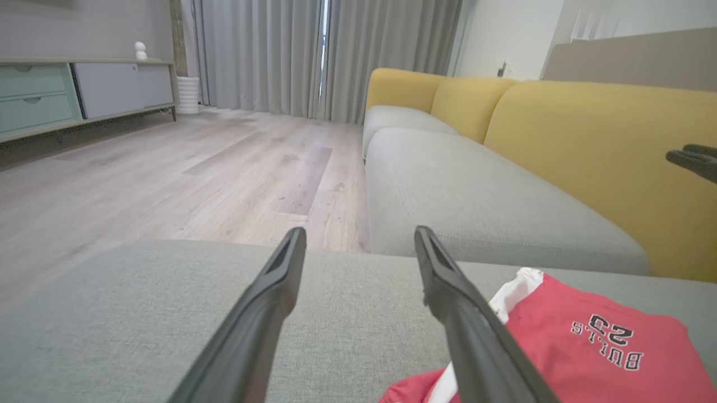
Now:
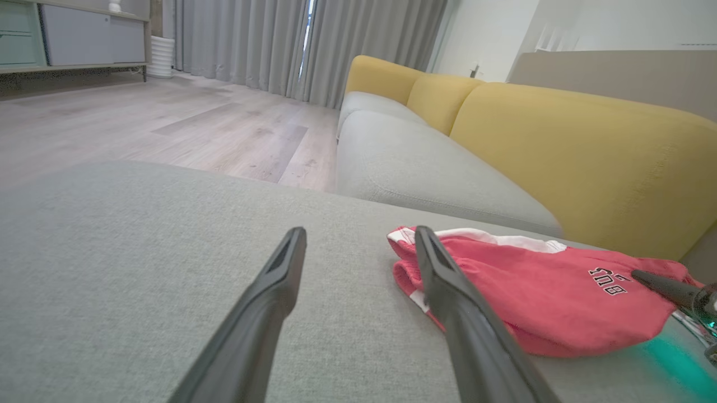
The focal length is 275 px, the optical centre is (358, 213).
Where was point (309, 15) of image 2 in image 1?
[324, 36]
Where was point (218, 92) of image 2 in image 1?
[243, 122]
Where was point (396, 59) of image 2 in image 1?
[415, 66]
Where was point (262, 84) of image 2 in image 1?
[284, 109]
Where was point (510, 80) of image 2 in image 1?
[544, 76]
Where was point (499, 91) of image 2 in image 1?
[536, 91]
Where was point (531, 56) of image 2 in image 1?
[567, 47]
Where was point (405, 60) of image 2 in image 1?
[424, 66]
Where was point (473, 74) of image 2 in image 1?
[500, 72]
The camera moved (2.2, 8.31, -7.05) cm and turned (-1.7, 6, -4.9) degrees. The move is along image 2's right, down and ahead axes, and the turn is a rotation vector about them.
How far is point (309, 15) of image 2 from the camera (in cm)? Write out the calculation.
In image 1: (324, 36)
Lens distortion: small
Corrected for the turn = (324, 36) rotated by (1.7, -6, 4.9) degrees = (310, 18)
Parallax in y = 18 - 15 = 3 px, too small to triangulate
Estimated depth: about 305.5 cm
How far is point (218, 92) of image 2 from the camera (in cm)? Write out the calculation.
In image 1: (243, 122)
Lens distortion: small
Corrected for the turn = (243, 122) rotated by (1.7, -6, 4.9) degrees = (215, 97)
Parallax in y = 97 - 92 = 5 px, too small to triangulate
Estimated depth: about 261.7 cm
